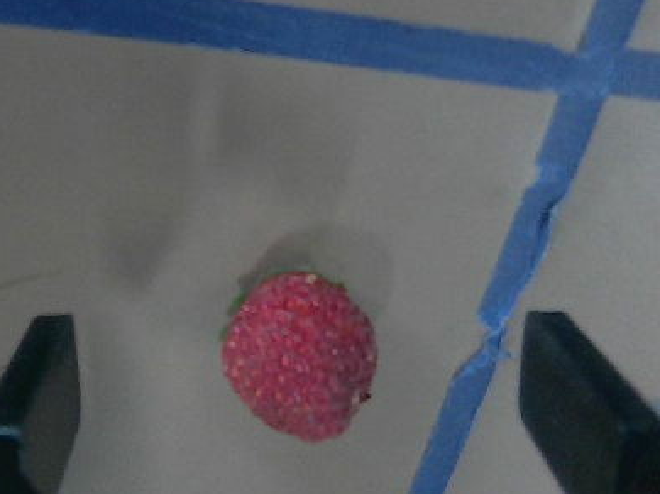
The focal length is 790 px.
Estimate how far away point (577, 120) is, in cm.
15.8
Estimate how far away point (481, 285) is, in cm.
17.4
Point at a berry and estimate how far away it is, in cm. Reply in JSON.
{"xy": [300, 354], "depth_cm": 14.8}
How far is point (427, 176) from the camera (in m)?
0.160
